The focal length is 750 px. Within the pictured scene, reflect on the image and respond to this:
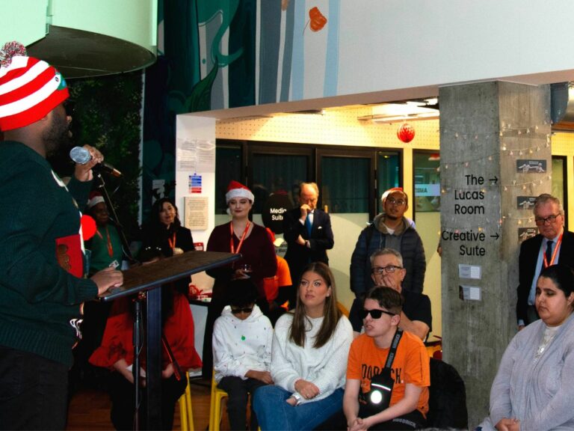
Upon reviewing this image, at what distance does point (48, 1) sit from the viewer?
108 inches

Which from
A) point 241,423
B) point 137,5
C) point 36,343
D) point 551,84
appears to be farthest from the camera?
point 551,84

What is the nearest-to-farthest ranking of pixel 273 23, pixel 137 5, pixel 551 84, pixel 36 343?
pixel 36 343 < pixel 137 5 < pixel 551 84 < pixel 273 23

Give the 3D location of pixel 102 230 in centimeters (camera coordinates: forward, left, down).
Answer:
(621, 153, 13)

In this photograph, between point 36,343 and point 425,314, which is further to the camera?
point 425,314

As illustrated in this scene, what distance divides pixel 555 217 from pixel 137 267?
323 cm

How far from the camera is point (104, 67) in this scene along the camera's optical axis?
3564mm

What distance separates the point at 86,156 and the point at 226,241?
3561 millimetres

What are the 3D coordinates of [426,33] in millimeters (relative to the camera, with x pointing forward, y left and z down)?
(5109, -950, -1240)

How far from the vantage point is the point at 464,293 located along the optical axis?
505 centimetres

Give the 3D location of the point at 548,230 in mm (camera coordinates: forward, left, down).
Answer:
(4672, -1633, 91)

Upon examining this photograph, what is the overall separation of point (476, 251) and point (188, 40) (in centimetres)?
370

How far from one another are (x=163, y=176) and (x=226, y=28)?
1551mm

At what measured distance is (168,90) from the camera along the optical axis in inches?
292

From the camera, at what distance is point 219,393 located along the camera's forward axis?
4480 millimetres

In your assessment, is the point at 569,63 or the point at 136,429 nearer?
the point at 136,429

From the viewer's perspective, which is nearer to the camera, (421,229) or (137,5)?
(137,5)

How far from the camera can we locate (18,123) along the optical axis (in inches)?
76.7

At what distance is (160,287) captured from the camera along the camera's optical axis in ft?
6.87

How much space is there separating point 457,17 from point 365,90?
88cm

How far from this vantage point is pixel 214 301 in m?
5.68

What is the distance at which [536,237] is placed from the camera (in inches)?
188

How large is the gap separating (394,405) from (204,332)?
327 centimetres
